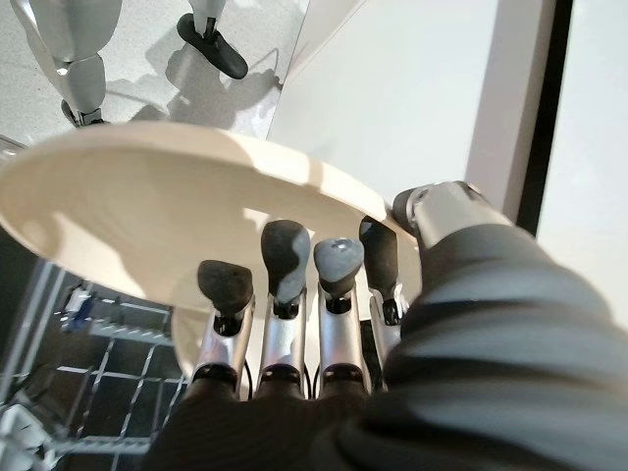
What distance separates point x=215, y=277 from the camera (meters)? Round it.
Maybe 0.10 meters.
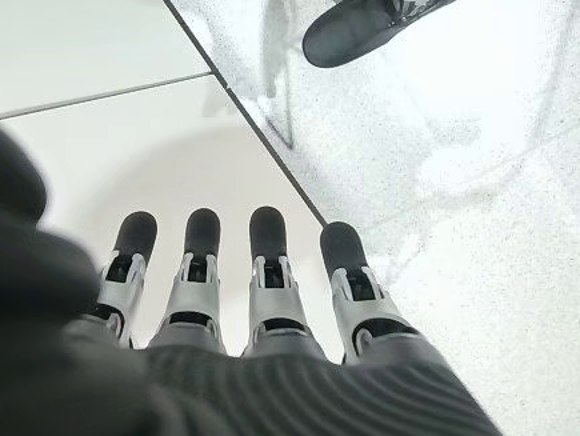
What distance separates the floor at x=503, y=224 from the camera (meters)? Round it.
Maybe 0.52 meters.
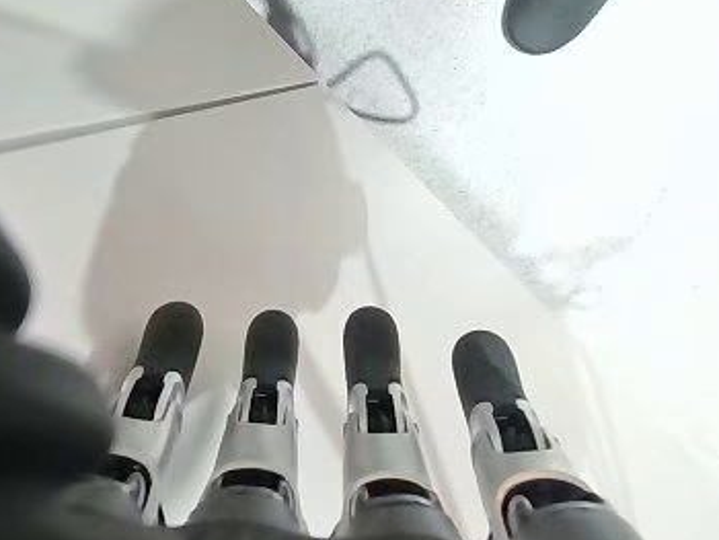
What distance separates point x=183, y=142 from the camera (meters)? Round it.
Maybe 0.22 meters.
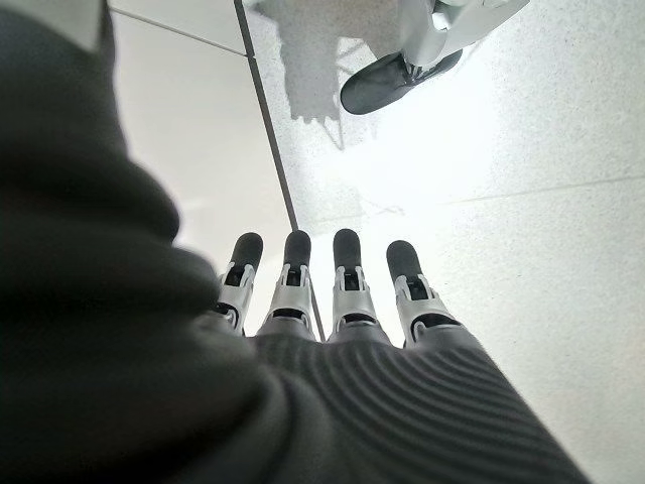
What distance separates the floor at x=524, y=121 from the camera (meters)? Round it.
Maybe 0.43 meters.
